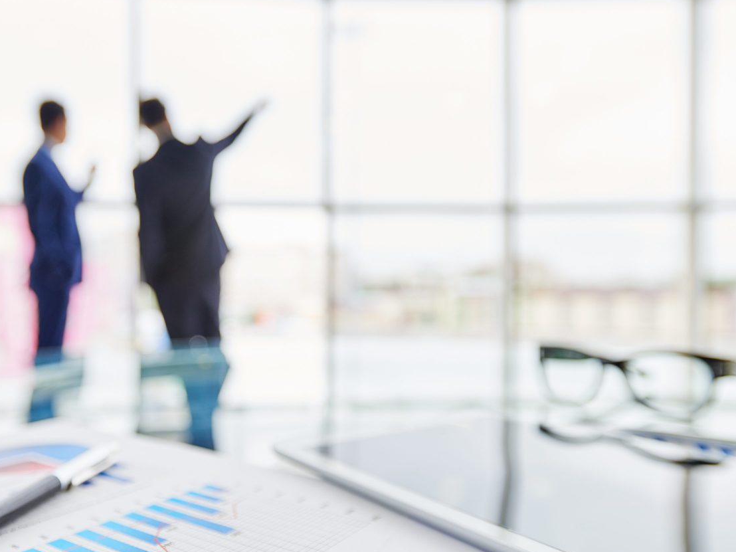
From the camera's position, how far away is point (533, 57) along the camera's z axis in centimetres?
340

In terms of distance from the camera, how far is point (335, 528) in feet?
1.11

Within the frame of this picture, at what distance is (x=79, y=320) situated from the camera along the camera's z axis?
306cm

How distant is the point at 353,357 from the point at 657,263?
2.72 meters

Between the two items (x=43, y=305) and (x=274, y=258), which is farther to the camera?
(x=274, y=258)

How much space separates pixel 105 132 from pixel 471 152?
2156mm

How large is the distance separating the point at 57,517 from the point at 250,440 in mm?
328

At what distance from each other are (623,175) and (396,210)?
1336 mm

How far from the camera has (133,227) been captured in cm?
297

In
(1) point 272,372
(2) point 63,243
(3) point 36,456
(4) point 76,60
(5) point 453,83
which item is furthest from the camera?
(5) point 453,83

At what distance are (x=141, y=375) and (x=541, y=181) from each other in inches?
113

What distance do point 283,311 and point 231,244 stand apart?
1.83 feet

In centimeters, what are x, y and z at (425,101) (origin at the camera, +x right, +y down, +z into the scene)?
(33, -108, 355)

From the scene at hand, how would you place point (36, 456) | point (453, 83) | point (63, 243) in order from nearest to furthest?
1. point (36, 456)
2. point (63, 243)
3. point (453, 83)

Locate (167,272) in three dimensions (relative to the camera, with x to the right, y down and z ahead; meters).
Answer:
(-0.87, -0.01, 2.25)

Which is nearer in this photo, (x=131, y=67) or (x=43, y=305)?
(x=43, y=305)

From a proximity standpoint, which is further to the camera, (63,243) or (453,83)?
(453,83)

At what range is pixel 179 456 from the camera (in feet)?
1.54

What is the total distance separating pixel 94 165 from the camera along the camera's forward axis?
2.34 m

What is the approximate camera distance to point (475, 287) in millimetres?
3492

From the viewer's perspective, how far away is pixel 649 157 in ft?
11.4

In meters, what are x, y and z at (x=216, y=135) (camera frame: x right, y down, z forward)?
(-0.90, -0.81, 3.14)

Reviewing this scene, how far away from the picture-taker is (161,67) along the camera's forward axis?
9.90 ft
